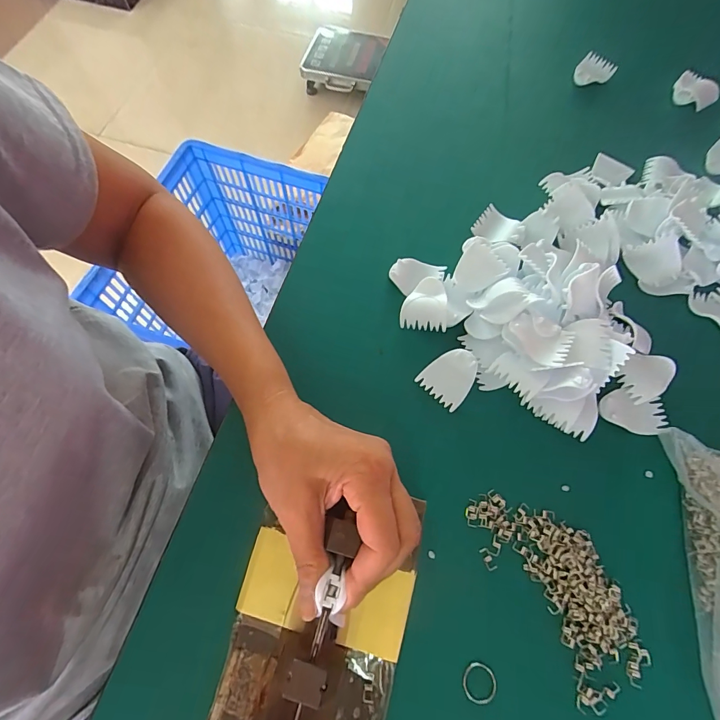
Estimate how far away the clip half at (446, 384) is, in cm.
31.5
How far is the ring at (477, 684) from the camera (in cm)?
24.5
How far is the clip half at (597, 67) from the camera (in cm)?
51.2
